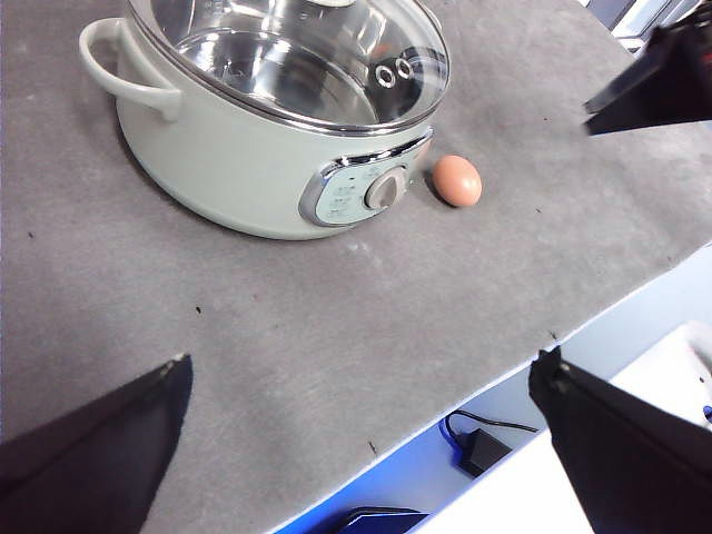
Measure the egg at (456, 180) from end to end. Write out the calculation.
Physical size: about 5.8 cm
Edges: (437, 161), (477, 201)
Size in pixels = sqrt((477 - 437)^2 + (201 - 161)^2) = 57 px
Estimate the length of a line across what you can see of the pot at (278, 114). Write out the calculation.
Physical size: about 22.8 cm
Edges: (119, 119), (428, 119)
Size in pixels = 428 - 119 = 309 px
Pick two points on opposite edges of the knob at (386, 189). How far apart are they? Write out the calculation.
Physical size: about 3.8 cm
Edges: (366, 205), (406, 176)
Size in pixels = sqrt((406 - 366)^2 + (205 - 176)^2) = 49 px
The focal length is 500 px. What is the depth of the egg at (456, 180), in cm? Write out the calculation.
Distance from the camera = focal length * physical size / size in pixels = 500 * 5.8 / 57 = 50.9 cm
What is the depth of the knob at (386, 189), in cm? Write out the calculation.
Distance from the camera = focal length * physical size / size in pixels = 500 * 3.8 / 49 = 38.8 cm
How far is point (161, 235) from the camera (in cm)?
38.4
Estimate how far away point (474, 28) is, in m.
0.74
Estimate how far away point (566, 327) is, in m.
0.49
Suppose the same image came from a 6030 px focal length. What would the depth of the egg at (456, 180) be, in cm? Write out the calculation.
Distance from the camera = focal length * physical size / size in pixels = 6030 * 5.8 / 57 = 613.6 cm
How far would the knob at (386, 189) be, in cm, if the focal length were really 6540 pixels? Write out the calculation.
Distance from the camera = focal length * physical size / size in pixels = 6540 * 3.8 / 49 = 507.2 cm
